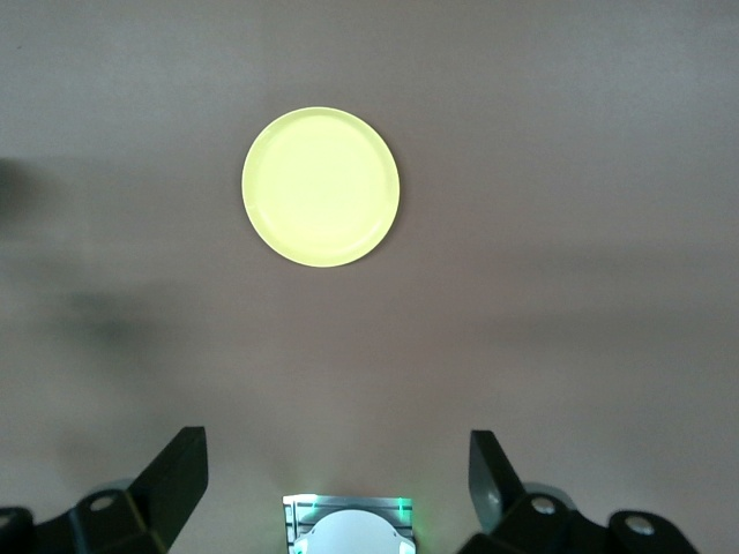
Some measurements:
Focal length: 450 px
At which pixel can you see the table, and how far away, in meters?
<334, 485>, 0.667 m
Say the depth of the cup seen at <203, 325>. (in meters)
can't see any cup
